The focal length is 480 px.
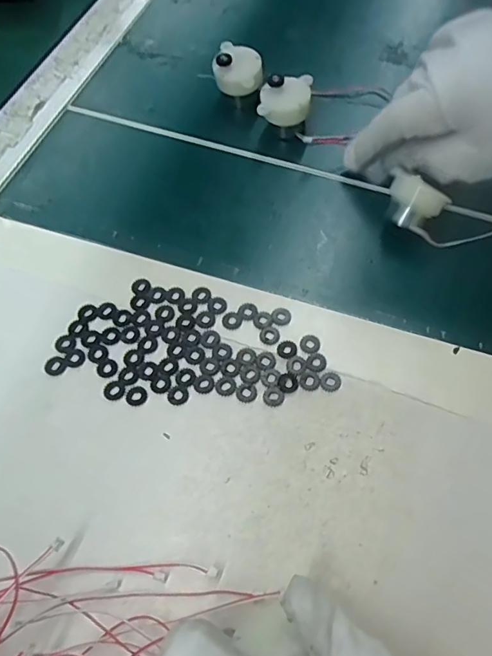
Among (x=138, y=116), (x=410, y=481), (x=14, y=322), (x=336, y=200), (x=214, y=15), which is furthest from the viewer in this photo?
(x=214, y=15)

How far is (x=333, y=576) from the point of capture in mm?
204

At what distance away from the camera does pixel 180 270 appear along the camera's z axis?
0.29 metres

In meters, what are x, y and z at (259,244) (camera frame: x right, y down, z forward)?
(0.009, -0.049, 0.294)

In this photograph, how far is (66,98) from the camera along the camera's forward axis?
0.36 metres

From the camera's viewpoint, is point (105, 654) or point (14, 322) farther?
point (14, 322)

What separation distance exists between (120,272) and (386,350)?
15.7 cm

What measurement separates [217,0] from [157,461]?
368mm

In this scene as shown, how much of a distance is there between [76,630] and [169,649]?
0.209ft

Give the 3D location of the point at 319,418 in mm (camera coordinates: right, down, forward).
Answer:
(38, 46, 239)

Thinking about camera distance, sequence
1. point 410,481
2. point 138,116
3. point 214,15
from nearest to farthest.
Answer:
point 410,481
point 138,116
point 214,15

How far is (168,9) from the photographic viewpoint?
1.333 feet

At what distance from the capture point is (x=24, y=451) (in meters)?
0.24

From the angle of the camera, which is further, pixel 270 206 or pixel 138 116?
pixel 138 116

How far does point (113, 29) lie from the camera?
395mm

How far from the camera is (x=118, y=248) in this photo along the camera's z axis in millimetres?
299

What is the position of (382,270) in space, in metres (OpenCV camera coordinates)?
(0.081, -0.033, 0.280)

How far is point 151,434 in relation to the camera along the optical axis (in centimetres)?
24.3

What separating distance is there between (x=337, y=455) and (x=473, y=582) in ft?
0.27

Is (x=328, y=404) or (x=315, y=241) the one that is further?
(x=315, y=241)

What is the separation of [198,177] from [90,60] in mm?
139

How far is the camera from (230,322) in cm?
26.9

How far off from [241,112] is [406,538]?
0.943ft
